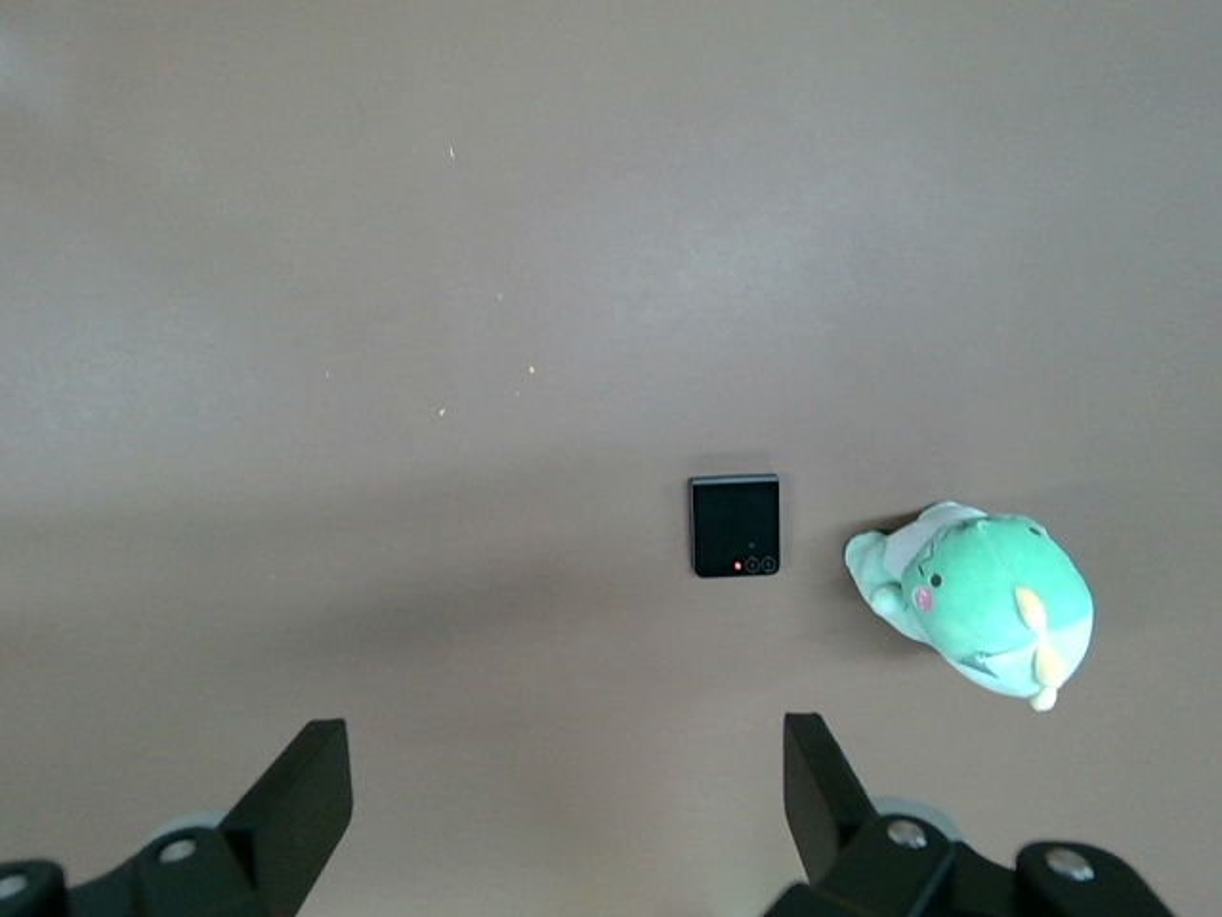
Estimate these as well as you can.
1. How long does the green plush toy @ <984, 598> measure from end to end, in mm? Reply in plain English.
I make the green plush toy @ <984, 598> about 151 millimetres.
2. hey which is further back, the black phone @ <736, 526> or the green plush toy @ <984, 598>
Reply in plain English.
Looks like the black phone.
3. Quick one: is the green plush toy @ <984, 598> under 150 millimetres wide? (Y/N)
Y
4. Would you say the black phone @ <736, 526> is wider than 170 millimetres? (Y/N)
N
